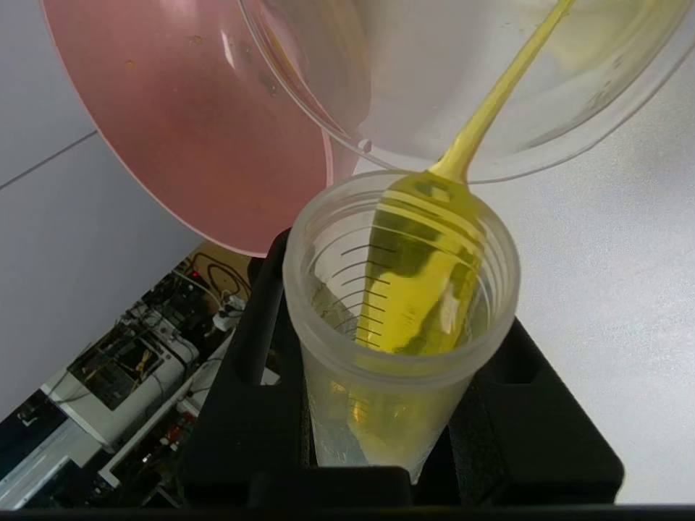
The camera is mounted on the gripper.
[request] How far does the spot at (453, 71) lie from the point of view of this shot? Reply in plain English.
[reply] Measured from the camera, the spot at (453, 71) is 7.8in away.
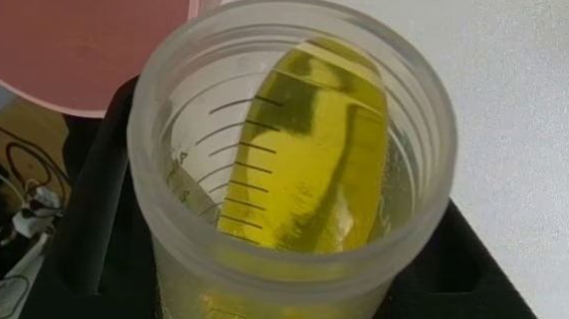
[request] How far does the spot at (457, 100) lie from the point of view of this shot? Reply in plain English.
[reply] Measured from the camera, the spot at (457, 100) is 9.3in away.
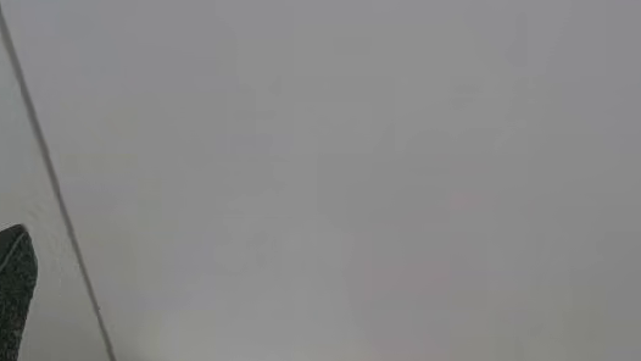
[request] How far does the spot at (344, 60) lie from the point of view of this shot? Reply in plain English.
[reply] Measured from the camera, the spot at (344, 60) is 11.8in away.
